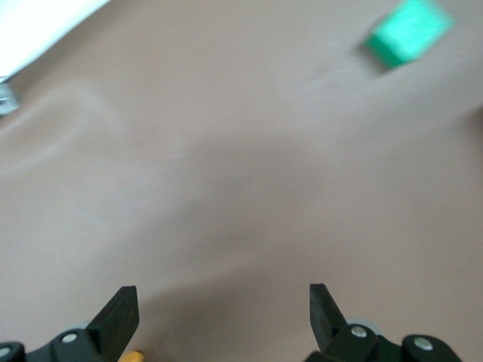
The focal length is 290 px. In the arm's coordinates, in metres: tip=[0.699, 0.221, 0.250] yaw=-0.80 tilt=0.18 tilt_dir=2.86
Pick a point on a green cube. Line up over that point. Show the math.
Green cube: pixel (406, 34)
Where the gripper would land: (261, 189)
Gap right in the picture ~ 0.151 m
Gap up in the picture ~ 0.178 m
Picture right, in the arm's axes = (cos(yaw), sin(yaw)) = (cos(-0.80), sin(-0.80)) = (0.697, -0.717)
Picture up, in the arm's axes = (-sin(yaw), cos(yaw)) = (0.717, 0.697)
Move = gap right * picture right + gap up * picture up = 0.151 * (0.697, -0.717) + 0.178 * (0.717, 0.697) = (0.233, 0.016) m
New position = tip + move = (0.699, 0.221) + (0.233, 0.016) = (0.932, 0.237) m
Distance to move = sqrt(0.233**2 + 0.016**2) = 0.234 m
Lined up before moving (within 0.02 m)? 0.234 >= 0.02, so no
